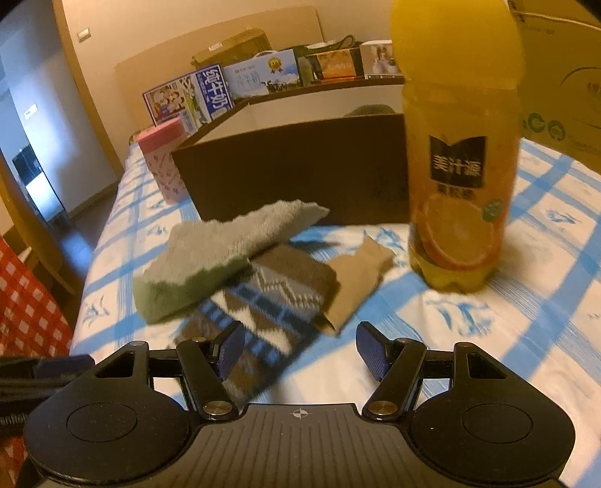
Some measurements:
How far away from the viewer does the spot at (260,107) sit? In m, please. 0.449 m
Looking at this photo, would you say the juice bottle near (456,180) is nearer to the camera than the spot at (508,256)? True or false? true
Quick check: how far is the patterned sock near (262,304) from the juice bottle near (456,180)? In m, please. 0.161 m
Tell me if the spot at (519,113) is farther away than the patterned sock near (262,304). True or false? false
Now find how far the spot at (252,62) is from the spot at (508,256). In m, please. 0.919 m
